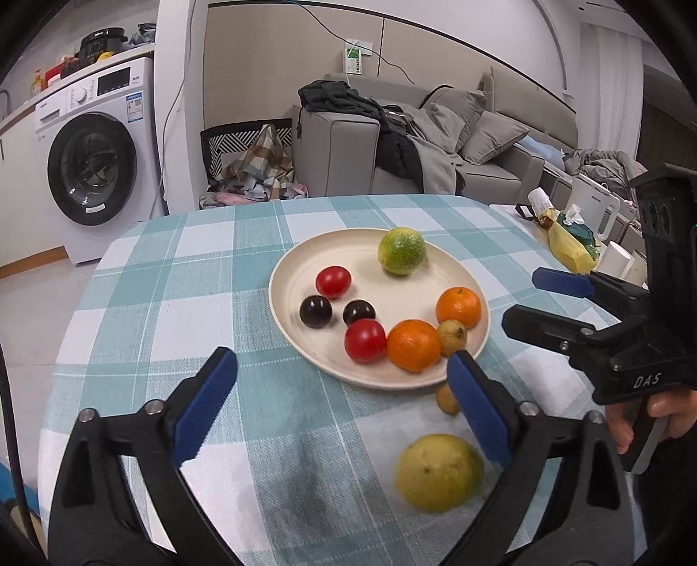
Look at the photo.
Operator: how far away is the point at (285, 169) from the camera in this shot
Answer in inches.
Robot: 52.8
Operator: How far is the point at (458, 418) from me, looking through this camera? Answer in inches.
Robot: 6.5
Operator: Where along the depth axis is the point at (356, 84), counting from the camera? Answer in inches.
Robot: 47.0
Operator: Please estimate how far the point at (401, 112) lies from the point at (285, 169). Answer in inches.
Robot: 26.6
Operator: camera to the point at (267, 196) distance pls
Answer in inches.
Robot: 48.1
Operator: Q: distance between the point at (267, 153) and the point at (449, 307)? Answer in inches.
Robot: 52.7
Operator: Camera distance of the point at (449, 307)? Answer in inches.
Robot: 8.5
